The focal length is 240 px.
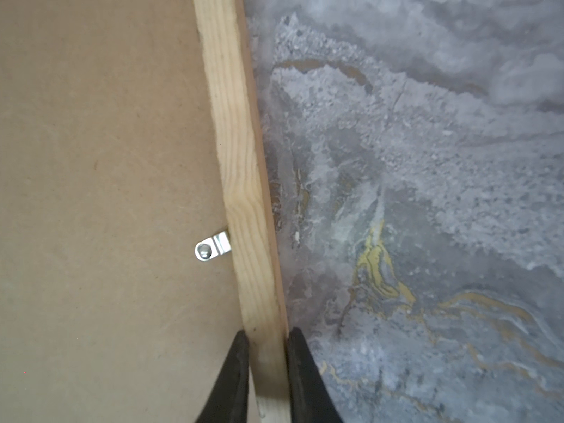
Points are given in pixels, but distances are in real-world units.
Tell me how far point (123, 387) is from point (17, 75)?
0.498 ft

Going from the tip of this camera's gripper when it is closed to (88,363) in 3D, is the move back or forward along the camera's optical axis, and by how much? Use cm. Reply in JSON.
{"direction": "forward", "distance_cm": 2.2}

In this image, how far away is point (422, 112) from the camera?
0.09 metres

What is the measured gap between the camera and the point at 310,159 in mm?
99

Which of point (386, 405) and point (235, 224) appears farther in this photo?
point (386, 405)

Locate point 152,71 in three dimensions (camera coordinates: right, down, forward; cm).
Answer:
(-5.6, -5.7, 9.8)

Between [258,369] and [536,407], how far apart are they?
0.11m

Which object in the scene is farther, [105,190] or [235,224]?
[105,190]

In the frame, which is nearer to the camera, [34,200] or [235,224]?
[235,224]

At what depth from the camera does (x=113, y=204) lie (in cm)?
10.6

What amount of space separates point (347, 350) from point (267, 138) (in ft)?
0.31

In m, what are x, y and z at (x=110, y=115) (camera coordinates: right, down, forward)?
(-0.078, -0.040, 0.101)

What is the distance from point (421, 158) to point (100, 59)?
142mm

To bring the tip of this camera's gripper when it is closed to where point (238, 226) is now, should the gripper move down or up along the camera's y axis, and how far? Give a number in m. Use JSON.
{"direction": "up", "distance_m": 0.044}

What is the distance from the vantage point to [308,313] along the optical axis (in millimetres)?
106

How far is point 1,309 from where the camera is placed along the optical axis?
0.12 m

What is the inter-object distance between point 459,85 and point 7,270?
0.734ft

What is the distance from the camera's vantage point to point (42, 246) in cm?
11.2

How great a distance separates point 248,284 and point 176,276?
0.140ft

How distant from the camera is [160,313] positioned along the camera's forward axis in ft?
0.36

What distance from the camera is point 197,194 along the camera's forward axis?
10.2 cm

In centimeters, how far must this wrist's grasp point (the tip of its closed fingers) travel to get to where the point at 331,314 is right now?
3.1

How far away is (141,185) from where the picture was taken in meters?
0.10

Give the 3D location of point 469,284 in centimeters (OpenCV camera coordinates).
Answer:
(7.5, 2.7, 10.0)

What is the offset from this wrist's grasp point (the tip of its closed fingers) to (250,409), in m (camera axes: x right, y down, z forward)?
(-0.008, 0.036, 0.014)
